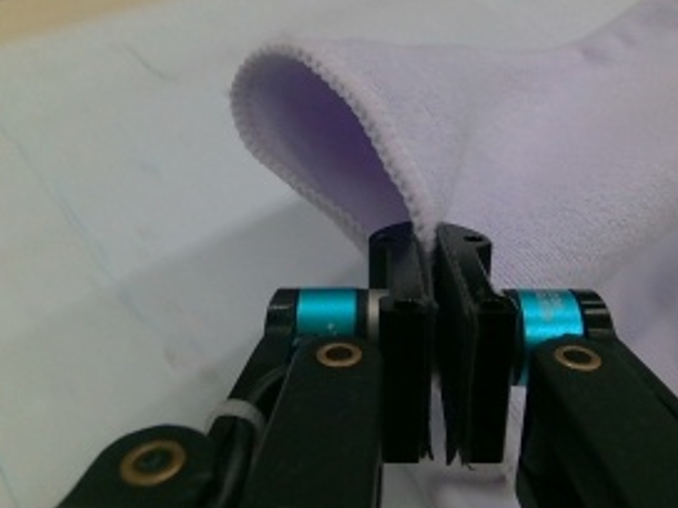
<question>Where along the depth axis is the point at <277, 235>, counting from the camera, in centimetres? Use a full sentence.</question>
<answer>The z-distance from the camera to the point at <277, 235> is 21.5 cm.</answer>
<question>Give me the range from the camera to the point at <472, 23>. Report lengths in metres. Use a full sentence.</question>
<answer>Along the camera's viewing axis, the point at <472, 23> is 0.320 m out.</answer>
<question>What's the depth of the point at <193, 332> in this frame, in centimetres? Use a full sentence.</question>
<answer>In camera coordinates, the point at <193, 332> has a depth of 18.8 cm.</answer>
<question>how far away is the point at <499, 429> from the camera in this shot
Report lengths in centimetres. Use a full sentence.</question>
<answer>From the lens, the point at <499, 429> is about 8.1 cm away.</answer>
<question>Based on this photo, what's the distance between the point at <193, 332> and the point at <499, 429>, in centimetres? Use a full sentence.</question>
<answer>distance from the point at <193, 332> to the point at <499, 429> is roughly 13.0 cm</answer>
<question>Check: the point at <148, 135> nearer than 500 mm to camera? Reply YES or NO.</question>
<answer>YES</answer>
